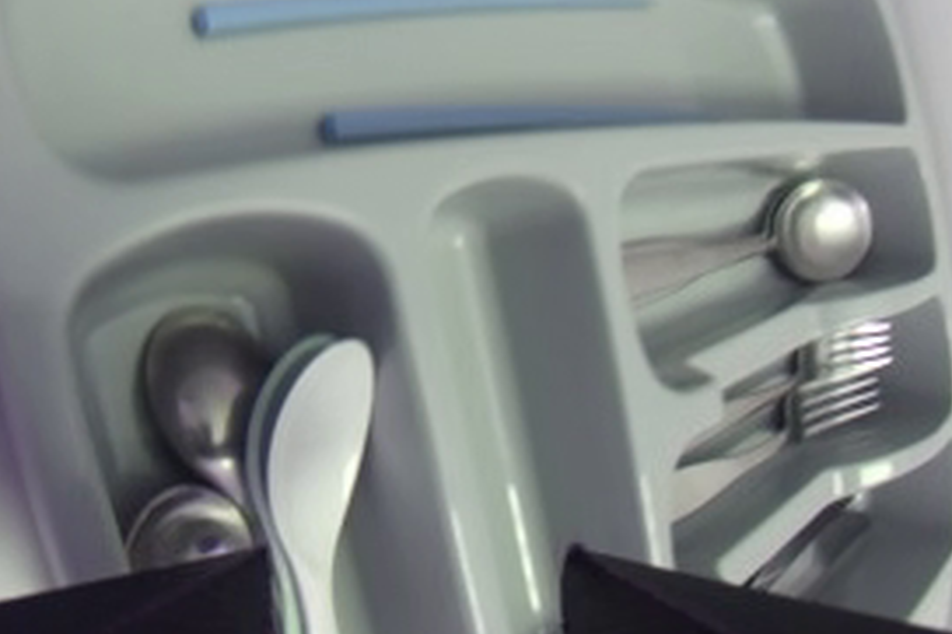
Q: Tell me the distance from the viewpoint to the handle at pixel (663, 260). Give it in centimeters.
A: 25.7 centimeters
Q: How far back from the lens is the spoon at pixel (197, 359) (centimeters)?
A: 14.9 centimeters
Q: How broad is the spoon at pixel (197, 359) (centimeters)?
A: 2.1 centimeters
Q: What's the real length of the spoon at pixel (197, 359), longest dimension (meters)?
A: 0.030 meters
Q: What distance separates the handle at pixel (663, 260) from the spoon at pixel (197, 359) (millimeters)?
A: 167 millimeters
